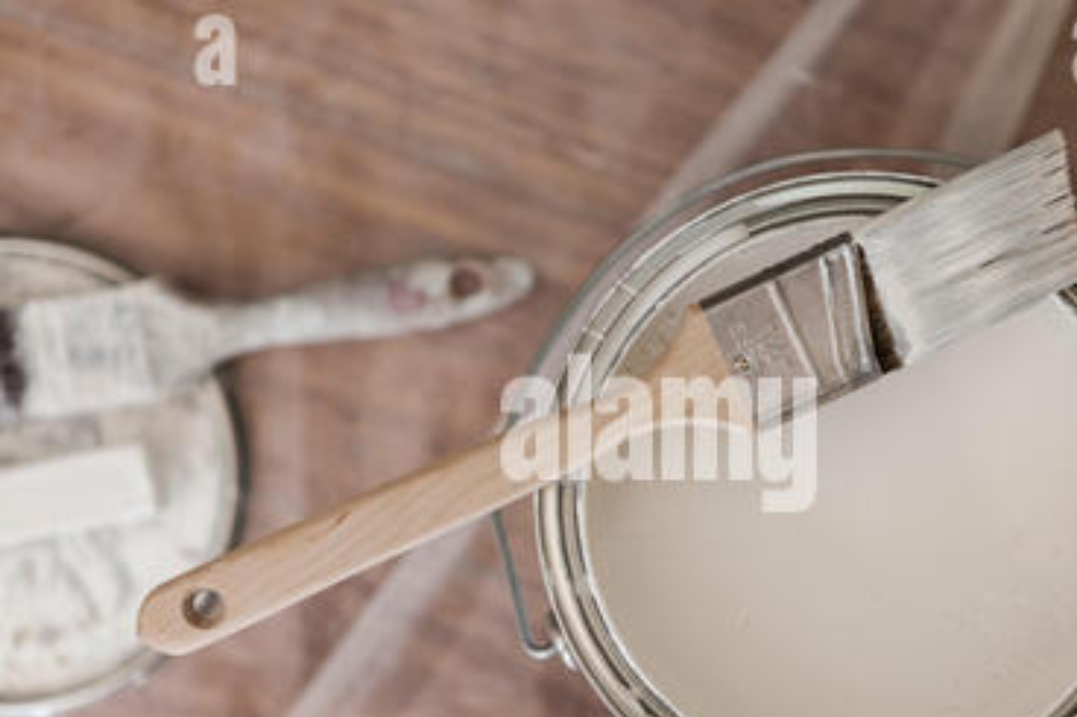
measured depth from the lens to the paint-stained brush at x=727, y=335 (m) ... 0.465
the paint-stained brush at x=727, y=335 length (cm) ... 25.0
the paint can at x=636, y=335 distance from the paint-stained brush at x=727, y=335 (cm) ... 3.9
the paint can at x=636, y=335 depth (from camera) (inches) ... 19.6
